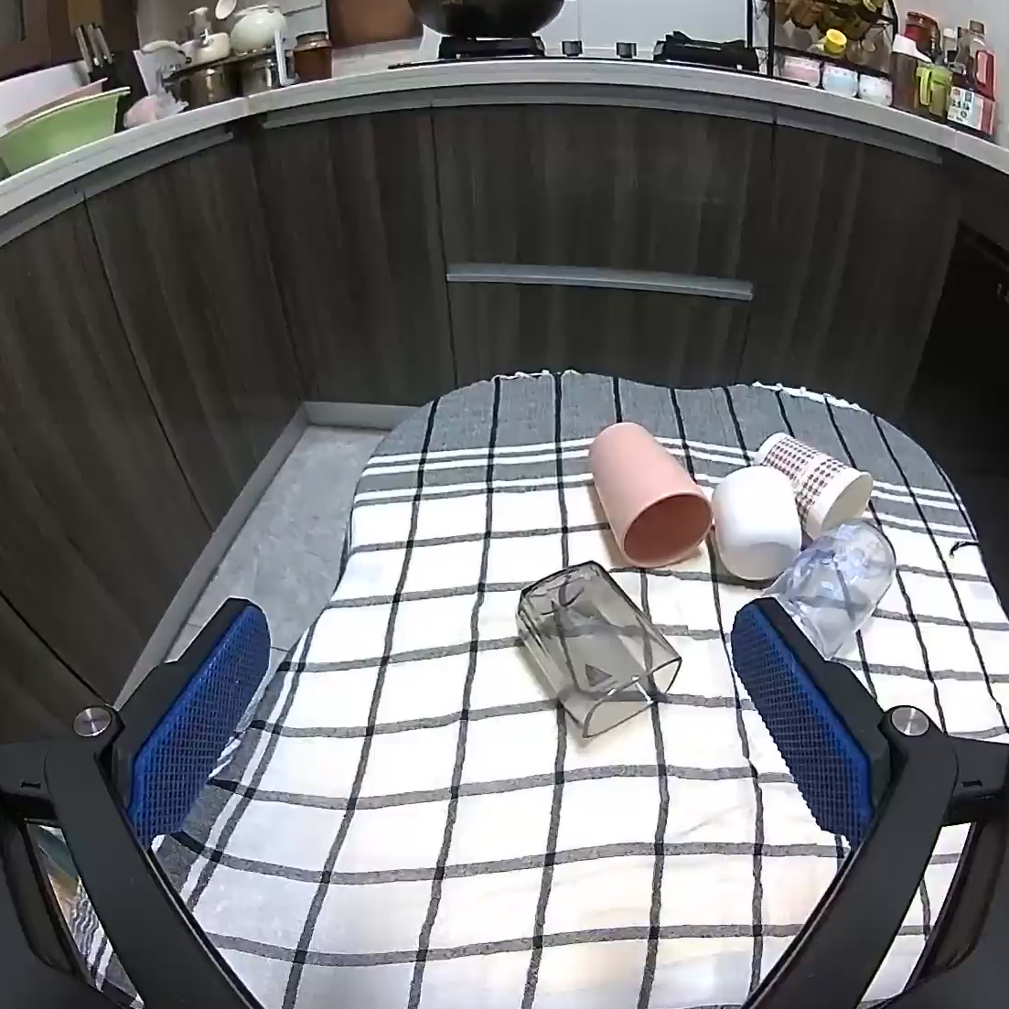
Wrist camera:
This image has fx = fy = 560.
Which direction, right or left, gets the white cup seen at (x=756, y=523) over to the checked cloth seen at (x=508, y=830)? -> left
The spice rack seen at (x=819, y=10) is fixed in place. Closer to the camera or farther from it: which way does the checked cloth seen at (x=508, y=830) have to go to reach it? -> farther
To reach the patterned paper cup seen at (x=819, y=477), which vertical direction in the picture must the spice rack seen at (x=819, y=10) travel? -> down
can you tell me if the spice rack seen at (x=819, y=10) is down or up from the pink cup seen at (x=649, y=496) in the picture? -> up
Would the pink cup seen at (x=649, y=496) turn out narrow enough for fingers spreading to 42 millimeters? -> no
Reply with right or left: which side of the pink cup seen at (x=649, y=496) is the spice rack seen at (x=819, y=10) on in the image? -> right
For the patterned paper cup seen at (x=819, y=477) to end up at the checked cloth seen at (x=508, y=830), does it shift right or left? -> left
